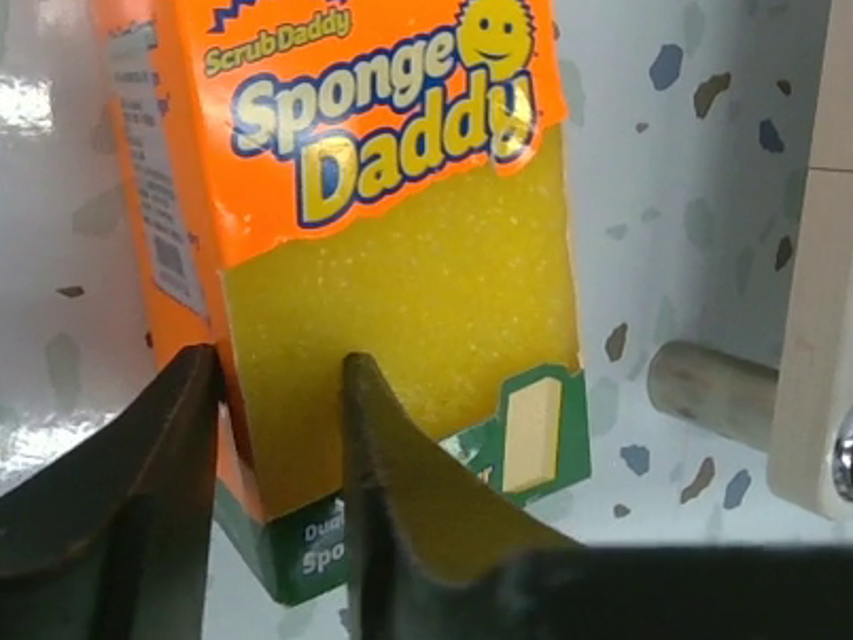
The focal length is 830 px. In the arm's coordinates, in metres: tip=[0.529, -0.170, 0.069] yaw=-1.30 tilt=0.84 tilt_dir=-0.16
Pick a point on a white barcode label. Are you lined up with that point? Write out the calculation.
White barcode label: at (128, 51)
Going straight down, the gripper lands at: (277, 365)
Gap right in the picture: about -0.022 m
Gap up in the picture: about 0.056 m
Picture right, in the arm's axes = (cos(yaw), sin(yaw)) = (cos(-1.30), sin(-1.30)) = (0.267, -0.964)
Picture up, in the arm's axes = (-sin(yaw), cos(yaw)) = (0.964, 0.267)
Move = gap right * picture right + gap up * picture up = -0.022 * (0.267, -0.964) + 0.056 * (0.964, 0.267) = (0.048, 0.036) m
Target = tip + move = (0.529, -0.170) + (0.048, 0.036) = (0.577, -0.134) m
Distance to move = sqrt(0.048^2 + 0.036^2) = 0.060 m
Lined up (within 0.02 m)? 0.060 >= 0.02, so no
